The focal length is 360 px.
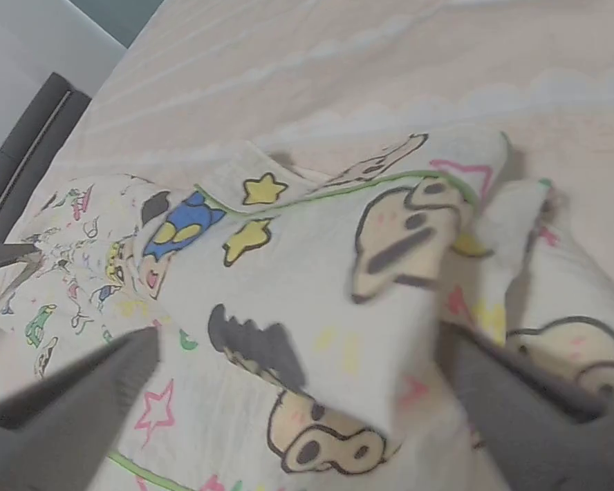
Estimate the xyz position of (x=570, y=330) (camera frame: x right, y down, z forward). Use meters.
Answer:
(0.066, 0.025, 0.081)

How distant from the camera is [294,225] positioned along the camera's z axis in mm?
113

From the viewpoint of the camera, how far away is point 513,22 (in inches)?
5.11

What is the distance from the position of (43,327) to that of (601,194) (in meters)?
0.37

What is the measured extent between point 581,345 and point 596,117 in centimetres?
7.8

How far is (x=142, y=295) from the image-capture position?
0.596ft

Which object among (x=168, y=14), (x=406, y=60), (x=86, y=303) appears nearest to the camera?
(x=406, y=60)

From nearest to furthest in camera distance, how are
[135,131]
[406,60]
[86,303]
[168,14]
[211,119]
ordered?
[406,60] → [86,303] → [211,119] → [135,131] → [168,14]

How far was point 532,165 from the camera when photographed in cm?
11.1

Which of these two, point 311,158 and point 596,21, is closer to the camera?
point 596,21

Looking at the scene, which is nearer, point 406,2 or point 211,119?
point 406,2

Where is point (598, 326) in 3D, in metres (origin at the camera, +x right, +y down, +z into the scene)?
(0.072, 0.024, 0.077)

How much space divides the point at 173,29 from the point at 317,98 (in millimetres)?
542

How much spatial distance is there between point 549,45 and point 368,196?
0.347ft

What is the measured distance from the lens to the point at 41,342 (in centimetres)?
26.3

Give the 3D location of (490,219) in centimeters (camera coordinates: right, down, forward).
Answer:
(5.1, -0.5, 9.4)

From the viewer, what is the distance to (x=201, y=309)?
123mm

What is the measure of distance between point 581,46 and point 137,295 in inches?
9.45

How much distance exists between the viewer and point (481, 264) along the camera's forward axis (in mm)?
89

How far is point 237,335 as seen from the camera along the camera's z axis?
106 mm

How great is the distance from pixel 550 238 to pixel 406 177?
0.05 m

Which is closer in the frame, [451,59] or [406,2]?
[451,59]

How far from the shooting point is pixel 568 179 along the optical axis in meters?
0.10
